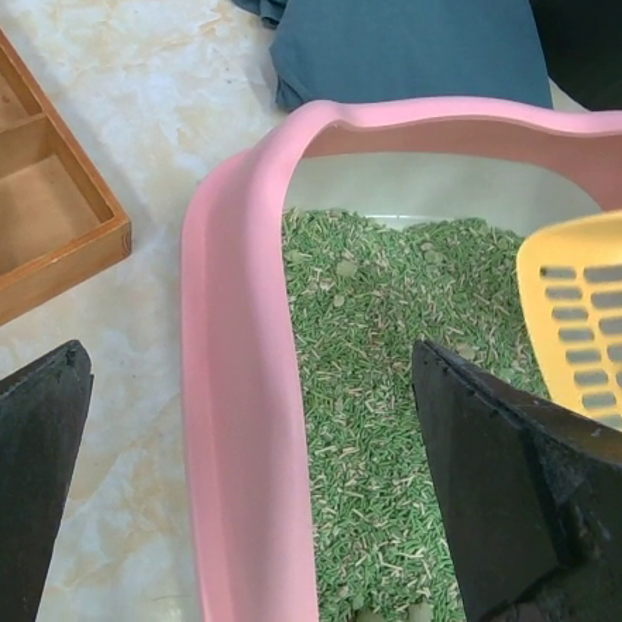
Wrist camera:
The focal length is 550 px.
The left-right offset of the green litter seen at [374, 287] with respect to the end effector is 78 millimeters to the right.
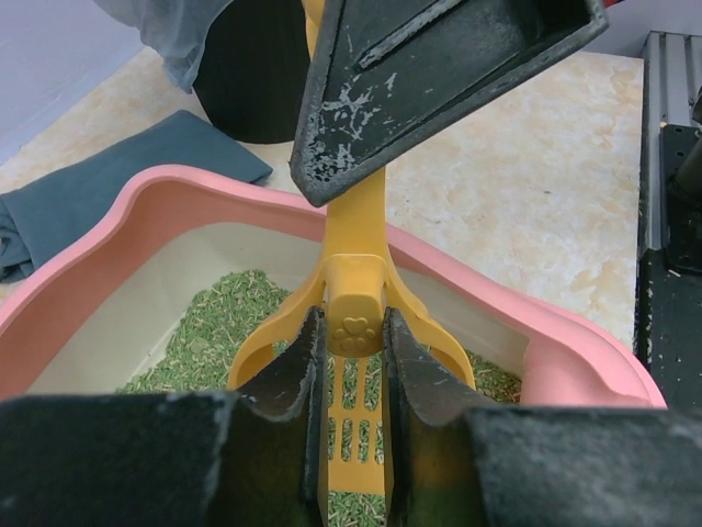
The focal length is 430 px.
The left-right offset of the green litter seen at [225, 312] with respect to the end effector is 111 millimeters to the left.
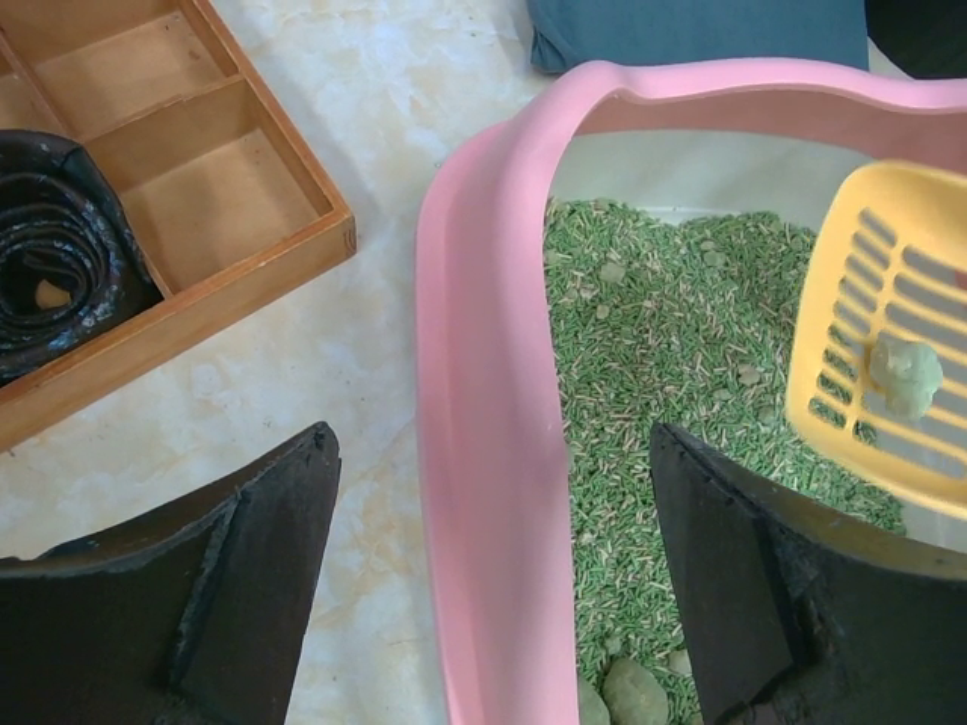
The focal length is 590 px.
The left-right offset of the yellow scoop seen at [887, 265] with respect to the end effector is 135 millimeters to the right.
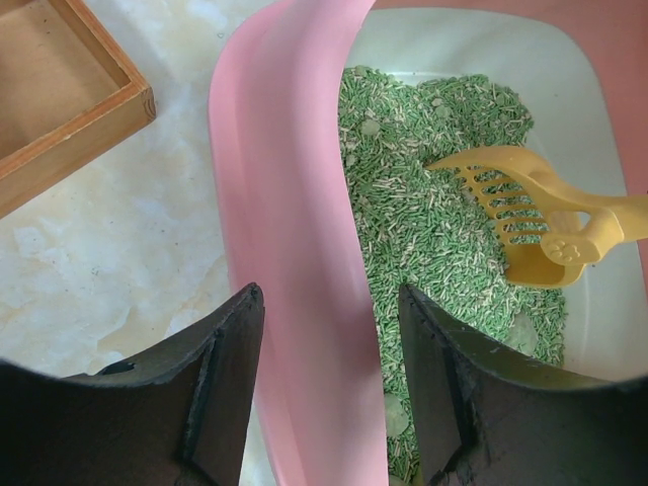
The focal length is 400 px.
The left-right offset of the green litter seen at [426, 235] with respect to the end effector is 64 millimeters to the right.
